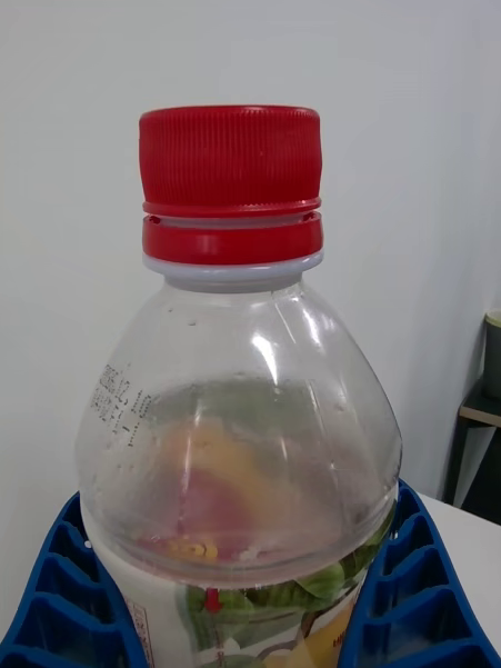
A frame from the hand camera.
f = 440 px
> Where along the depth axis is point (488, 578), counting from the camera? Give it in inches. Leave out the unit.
22.1
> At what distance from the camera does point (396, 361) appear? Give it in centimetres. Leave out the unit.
69.3
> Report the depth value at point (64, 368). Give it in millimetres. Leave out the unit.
231
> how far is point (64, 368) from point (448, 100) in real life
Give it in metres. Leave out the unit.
0.683
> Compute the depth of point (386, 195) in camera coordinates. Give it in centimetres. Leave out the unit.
52.8
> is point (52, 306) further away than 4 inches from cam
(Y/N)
Y
